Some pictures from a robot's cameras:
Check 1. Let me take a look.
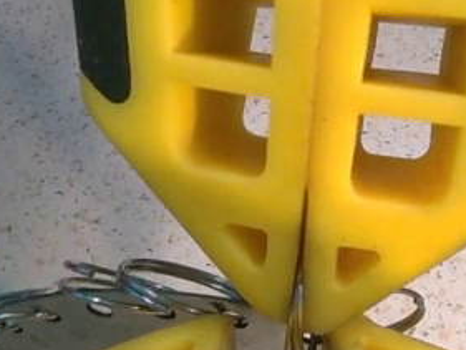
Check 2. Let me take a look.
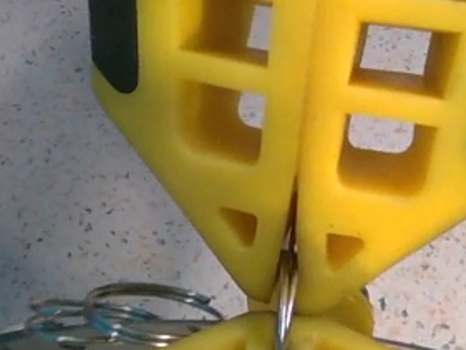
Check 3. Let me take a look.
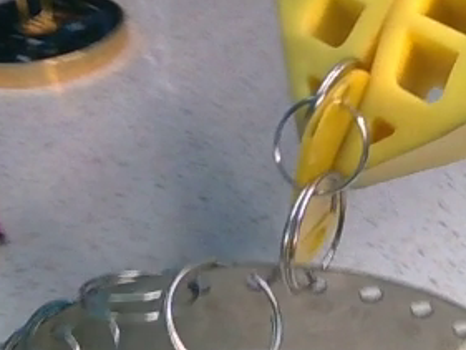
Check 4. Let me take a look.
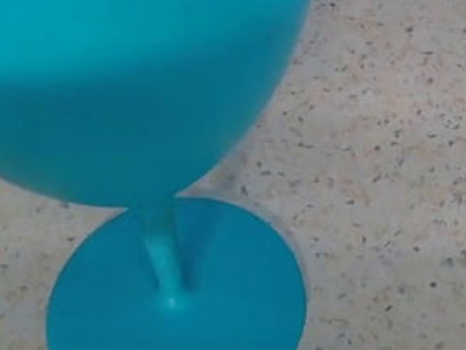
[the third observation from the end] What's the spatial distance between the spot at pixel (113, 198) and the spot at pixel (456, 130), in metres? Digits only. 0.248
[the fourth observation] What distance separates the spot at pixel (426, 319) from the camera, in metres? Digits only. 0.185
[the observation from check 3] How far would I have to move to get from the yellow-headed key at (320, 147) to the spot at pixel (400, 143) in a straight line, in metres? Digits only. 0.015
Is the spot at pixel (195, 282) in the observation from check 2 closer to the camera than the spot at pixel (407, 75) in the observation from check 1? No
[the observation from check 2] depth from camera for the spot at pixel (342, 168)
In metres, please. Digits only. 0.076
